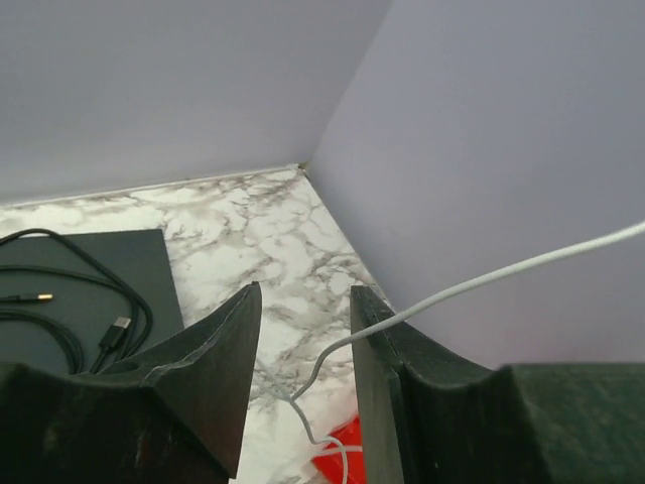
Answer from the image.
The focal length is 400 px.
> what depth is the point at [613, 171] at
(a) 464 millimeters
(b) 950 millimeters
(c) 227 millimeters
a
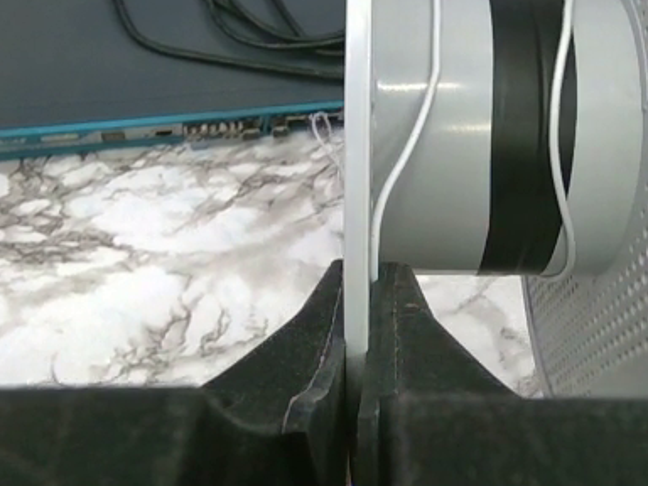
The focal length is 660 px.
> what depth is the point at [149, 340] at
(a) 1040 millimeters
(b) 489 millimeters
b
